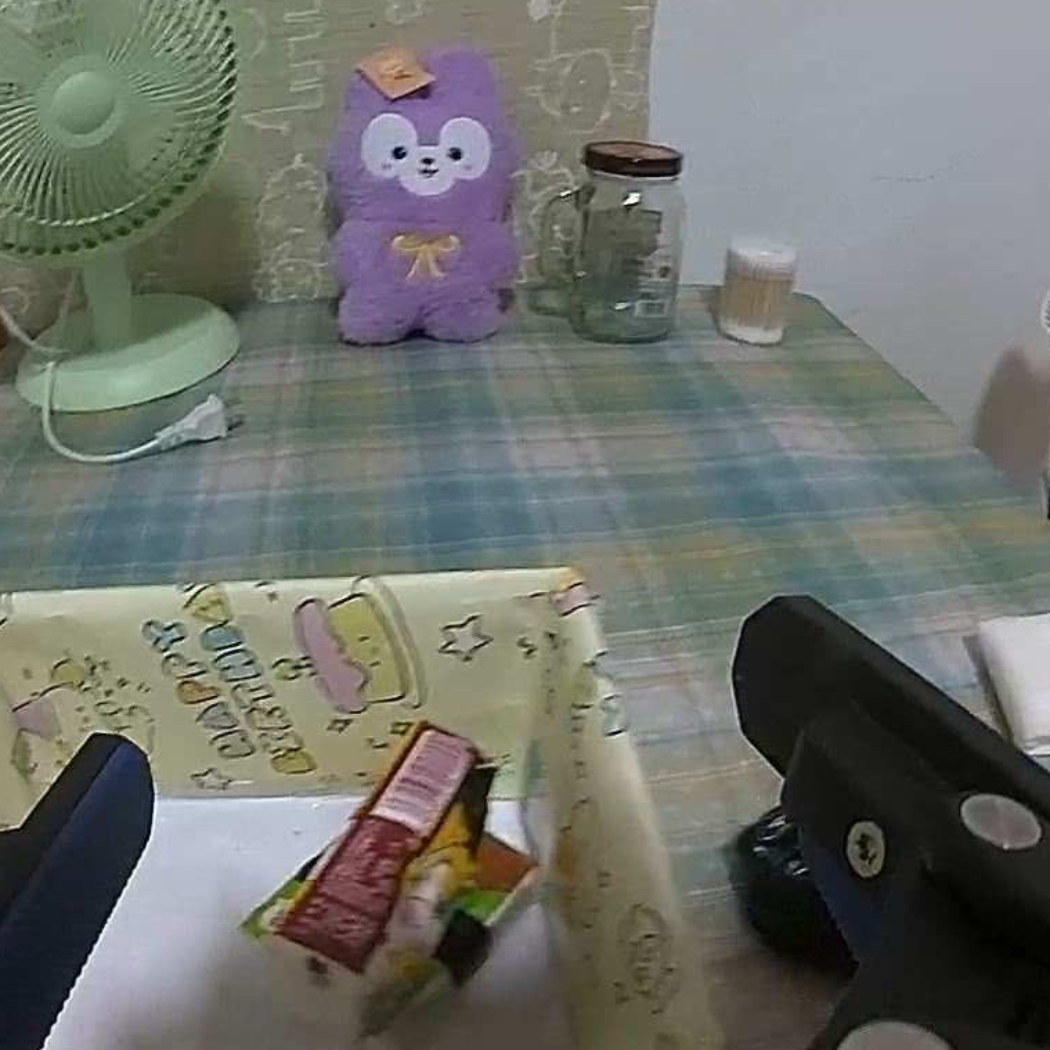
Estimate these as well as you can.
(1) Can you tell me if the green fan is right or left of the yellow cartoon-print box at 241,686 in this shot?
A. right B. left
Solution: B
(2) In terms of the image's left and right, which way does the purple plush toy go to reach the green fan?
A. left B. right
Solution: A
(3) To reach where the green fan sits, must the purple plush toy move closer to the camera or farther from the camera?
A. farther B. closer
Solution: B
